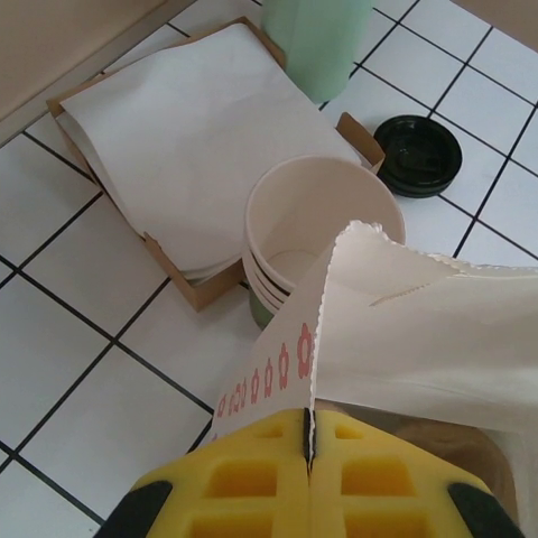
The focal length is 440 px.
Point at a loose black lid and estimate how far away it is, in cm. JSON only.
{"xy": [418, 151], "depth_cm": 44.9}
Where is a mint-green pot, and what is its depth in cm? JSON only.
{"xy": [317, 39], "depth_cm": 40.4}
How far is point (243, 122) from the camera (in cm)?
40.3
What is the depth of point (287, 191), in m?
0.267
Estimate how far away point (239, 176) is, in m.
0.382
